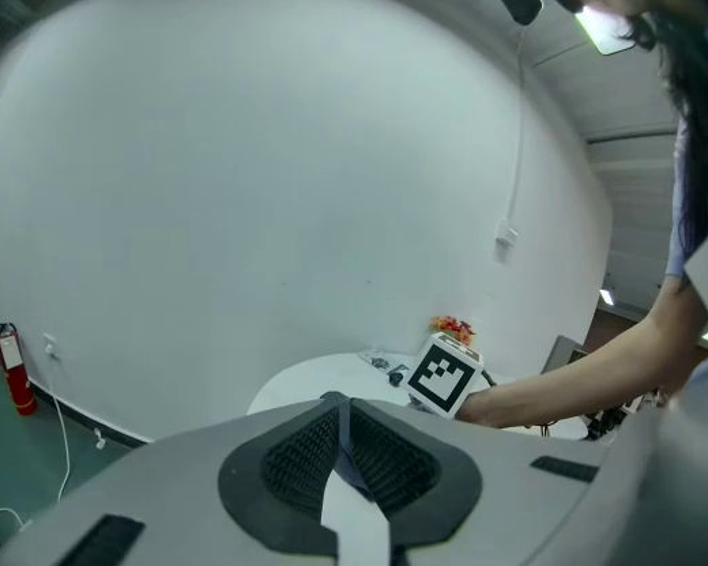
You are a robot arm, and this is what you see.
Prompt: How far does the spot at column 320, row 270 lie from the point of view of this shot (cm)? Digits only.
Response: 58.3

Prompt: depth of the spot at column 387, row 314
[cm] Digits only.
Response: 66.4

Prompt: Range to the spot at column 428, row 331 (cm)? Digits only.
Response: 72.3

